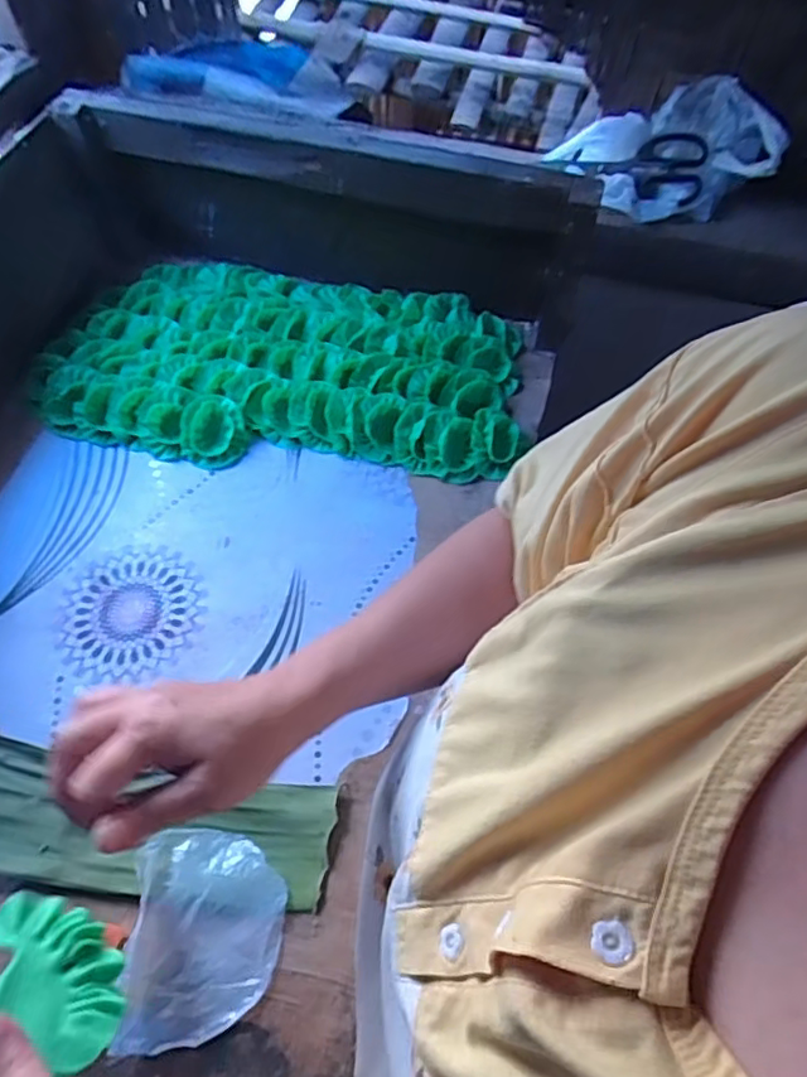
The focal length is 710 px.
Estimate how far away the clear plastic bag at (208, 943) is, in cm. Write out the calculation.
Edges: (221, 830), (187, 1048)
Real span across the line of sight ~ 15.7 cm
Span in pixels = sqrt((221 - 187)**2 + (1048 - 830)**2) = 221 px
Depth = focal length * real span / span in pixels = 710 * 15.7 / 221 = 50.4 cm
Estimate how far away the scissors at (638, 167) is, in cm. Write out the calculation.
Edges: (546, 159), (701, 192)
Real span across the line of sight ~ 16.6 cm
Span in pixels = sqrt((701 - 546)**2 + (192 - 159)**2) = 158 px
Depth = focal length * real span / span in pixels = 710 * 16.6 / 158 = 74.6 cm
